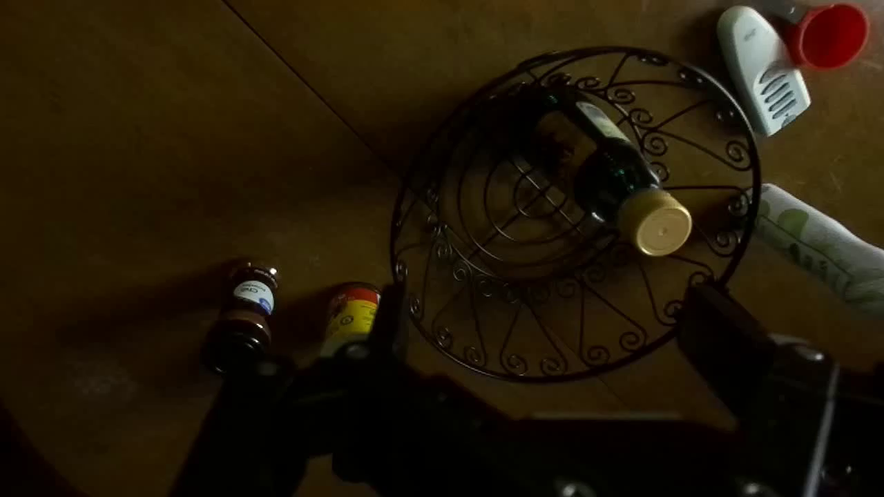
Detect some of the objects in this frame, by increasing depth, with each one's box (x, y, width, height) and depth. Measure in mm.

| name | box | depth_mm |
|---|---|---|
| dark glass bottle | [512, 86, 179, 169] | 367 |
| dark glass bottle | [202, 263, 76, 110] | 399 |
| white green patterned cloth | [756, 184, 128, 131] | 404 |
| red measuring cup | [769, 0, 100, 70] | 431 |
| black wire basket | [391, 47, 369, 335] | 535 |

